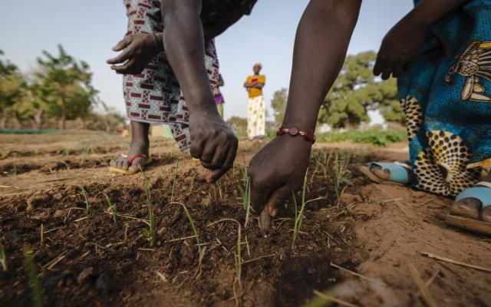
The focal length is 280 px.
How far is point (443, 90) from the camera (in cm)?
76.3
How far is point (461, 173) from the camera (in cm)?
74.7
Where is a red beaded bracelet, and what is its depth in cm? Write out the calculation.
Pixel: (296, 133)
Opposite edges: (278, 129), (314, 137)
Apparent size = sqrt((314 - 278)**2 + (137 - 129)**2) = 37 px
Real size ~ 7.1 cm
Distance from the camera = focal length * real size / apparent size = 280 * 7.1 / 37 = 53.7 cm
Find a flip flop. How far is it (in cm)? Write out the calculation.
Pixel: (392, 169)
Opposite edges: (358, 169), (408, 176)
Apparent size = sqrt((408 - 358)**2 + (176 - 169)**2) = 50 px
Real size ~ 16.0 cm
Distance from the camera = focal length * real size / apparent size = 280 * 16.0 / 50 = 89.6 cm
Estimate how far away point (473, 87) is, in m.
0.70
